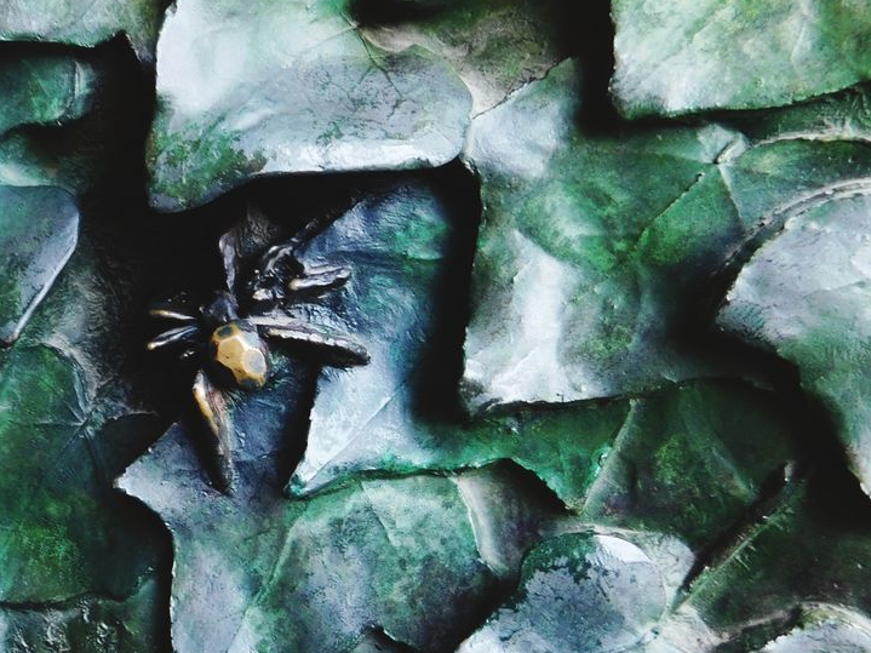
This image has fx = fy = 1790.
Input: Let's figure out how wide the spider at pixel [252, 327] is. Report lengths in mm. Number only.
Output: 40
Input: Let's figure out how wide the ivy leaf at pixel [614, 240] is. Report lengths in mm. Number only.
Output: 60
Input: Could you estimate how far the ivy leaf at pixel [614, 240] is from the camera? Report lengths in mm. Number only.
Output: 323
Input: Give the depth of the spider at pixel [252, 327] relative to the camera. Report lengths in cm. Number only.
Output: 33.5
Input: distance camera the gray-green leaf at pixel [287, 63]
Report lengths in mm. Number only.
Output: 330
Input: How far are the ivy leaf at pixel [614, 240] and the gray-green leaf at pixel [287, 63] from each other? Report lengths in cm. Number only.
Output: 6.8
